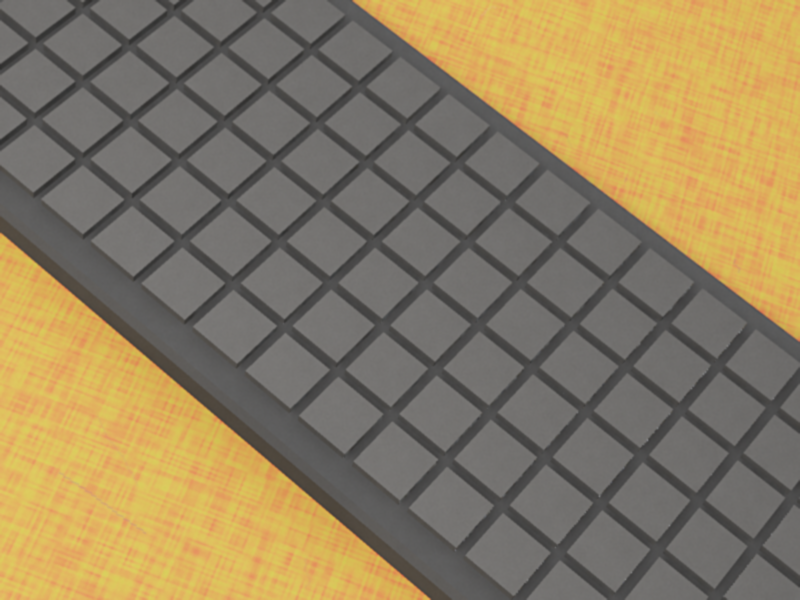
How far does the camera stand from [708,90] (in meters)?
0.542

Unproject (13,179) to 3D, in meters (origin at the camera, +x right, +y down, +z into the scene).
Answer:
(-0.107, -0.033, 0.468)

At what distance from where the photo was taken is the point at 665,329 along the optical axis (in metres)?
0.478

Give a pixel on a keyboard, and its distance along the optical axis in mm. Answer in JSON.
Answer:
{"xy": [403, 300], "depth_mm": 469}

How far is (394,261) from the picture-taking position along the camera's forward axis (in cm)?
47.5

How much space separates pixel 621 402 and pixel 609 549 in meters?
0.043

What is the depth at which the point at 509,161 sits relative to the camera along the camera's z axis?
1.624ft

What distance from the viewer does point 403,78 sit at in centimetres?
50.4

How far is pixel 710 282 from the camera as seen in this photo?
1.603 ft

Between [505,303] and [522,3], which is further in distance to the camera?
[522,3]

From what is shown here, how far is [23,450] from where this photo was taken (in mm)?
445

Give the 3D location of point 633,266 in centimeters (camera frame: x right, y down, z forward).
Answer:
(6.7, -1.0, 48.3)

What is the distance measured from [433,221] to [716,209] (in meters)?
0.096

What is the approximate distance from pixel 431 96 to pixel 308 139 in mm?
41

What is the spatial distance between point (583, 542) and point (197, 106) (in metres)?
0.167

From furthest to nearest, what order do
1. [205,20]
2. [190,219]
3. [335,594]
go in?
[205,20]
[190,219]
[335,594]

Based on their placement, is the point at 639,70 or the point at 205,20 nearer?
the point at 205,20

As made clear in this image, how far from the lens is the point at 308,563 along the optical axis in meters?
0.442
